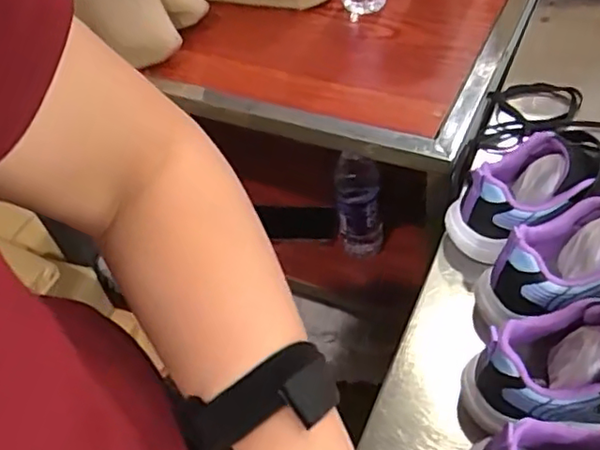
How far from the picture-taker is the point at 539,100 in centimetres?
70.3

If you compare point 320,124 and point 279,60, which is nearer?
point 320,124

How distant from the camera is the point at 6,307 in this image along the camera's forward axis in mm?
208

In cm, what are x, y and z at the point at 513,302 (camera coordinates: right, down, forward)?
(16.7, 6.0, 46.2)

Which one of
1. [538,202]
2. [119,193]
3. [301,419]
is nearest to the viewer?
[301,419]

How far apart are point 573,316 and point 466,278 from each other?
5.96 inches

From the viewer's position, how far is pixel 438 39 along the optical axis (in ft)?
2.545

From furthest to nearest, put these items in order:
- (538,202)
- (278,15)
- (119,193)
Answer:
1. (278,15)
2. (538,202)
3. (119,193)

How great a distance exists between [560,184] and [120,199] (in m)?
0.367

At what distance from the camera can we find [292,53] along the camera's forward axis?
0.785m

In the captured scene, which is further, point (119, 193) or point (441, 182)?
point (441, 182)

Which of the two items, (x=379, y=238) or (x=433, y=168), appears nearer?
(x=433, y=168)

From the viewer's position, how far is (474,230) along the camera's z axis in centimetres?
53.3

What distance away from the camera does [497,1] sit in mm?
804

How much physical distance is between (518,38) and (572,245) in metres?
0.391

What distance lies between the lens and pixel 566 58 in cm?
81.5

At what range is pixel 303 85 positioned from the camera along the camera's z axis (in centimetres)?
74.1

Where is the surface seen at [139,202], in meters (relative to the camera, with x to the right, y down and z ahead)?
(-0.070, -0.011, 0.278)

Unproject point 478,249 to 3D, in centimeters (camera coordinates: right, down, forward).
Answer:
(16.3, 2.2, 54.2)

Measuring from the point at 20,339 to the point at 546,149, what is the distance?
17.77 inches

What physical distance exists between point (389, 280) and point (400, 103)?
0.301m

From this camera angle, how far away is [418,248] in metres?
0.901

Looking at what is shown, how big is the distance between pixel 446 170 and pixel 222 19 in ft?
1.440
